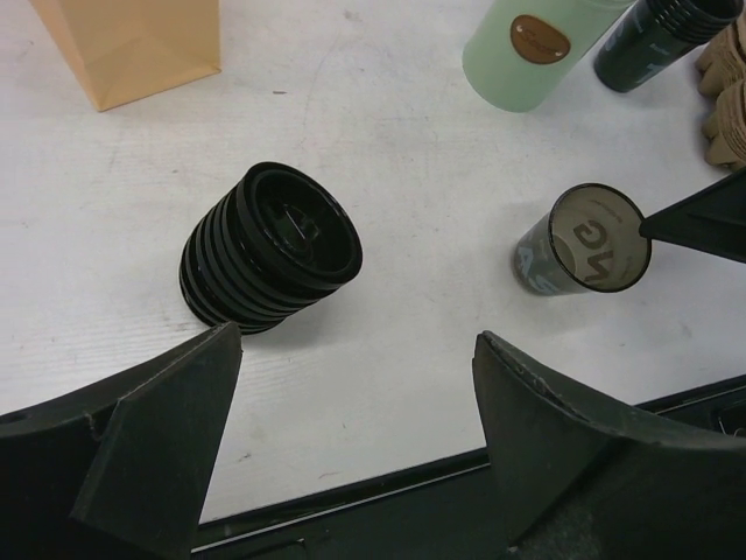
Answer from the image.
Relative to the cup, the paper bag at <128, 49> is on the left in the image.
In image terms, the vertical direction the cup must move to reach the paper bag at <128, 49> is up.
